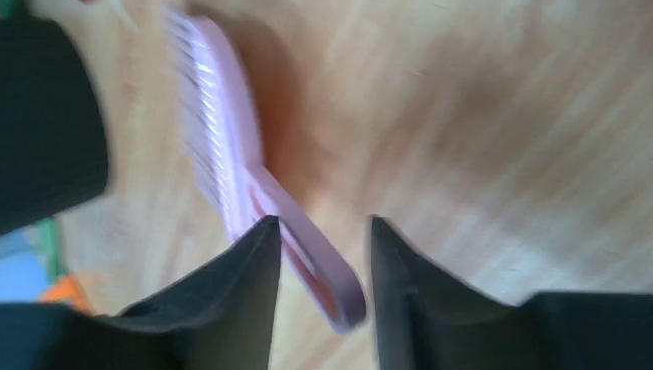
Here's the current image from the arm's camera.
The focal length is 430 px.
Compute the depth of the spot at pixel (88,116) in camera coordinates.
approx. 14.6 inches
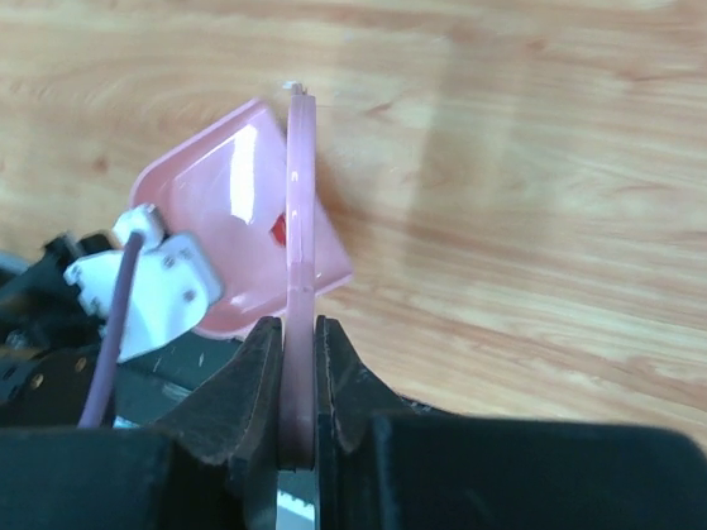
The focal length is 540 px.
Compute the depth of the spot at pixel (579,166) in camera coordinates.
approx. 14.4 inches
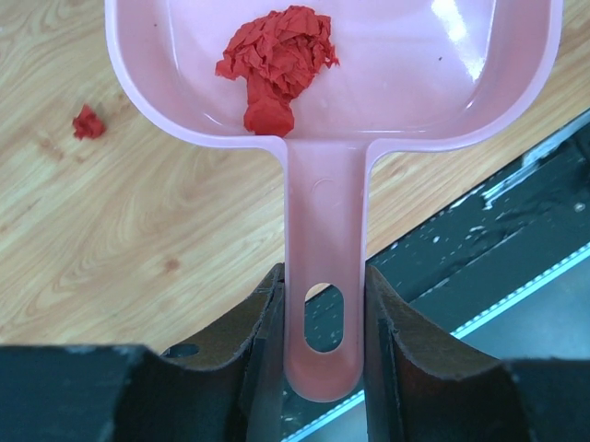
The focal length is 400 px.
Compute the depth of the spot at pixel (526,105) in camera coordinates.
approx. 4.4 inches
